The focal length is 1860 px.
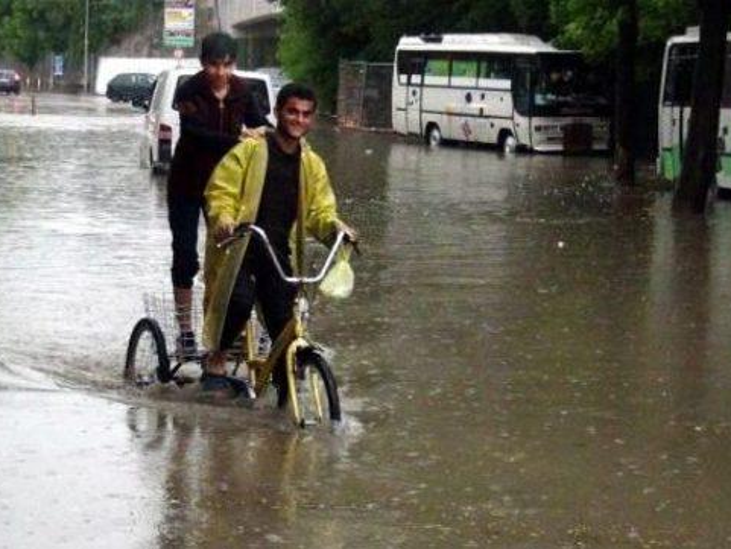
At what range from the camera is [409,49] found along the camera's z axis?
157 feet

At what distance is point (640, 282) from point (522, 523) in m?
8.35

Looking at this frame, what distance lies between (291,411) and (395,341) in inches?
113

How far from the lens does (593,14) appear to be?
34.3 m

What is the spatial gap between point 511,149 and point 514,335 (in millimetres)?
31041

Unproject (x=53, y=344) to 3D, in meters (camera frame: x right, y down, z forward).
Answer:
(-1.87, 0.42, 11.17)

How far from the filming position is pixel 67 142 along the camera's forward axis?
126 feet

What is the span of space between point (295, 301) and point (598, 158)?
32.3m

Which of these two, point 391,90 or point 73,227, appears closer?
point 73,227

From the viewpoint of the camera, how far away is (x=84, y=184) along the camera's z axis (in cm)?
2517

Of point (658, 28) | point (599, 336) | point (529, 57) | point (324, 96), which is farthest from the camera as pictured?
point (324, 96)

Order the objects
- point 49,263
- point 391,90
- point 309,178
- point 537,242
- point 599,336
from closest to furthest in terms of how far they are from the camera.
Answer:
point 309,178 < point 599,336 < point 49,263 < point 537,242 < point 391,90

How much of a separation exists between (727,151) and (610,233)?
729cm

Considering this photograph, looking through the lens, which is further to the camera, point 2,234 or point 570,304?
point 2,234

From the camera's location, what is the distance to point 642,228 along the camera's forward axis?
809 inches

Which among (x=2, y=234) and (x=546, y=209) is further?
(x=546, y=209)

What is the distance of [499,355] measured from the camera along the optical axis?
36.3ft

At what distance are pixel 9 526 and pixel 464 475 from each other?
6.64 feet

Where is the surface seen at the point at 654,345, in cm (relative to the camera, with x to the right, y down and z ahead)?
(179, 44, 1156)

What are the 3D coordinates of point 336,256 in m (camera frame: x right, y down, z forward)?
(-0.13, -0.08, 8.43)

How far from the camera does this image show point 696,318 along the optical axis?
12.9 metres

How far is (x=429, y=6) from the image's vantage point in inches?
2051

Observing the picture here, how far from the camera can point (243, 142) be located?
8.56 meters
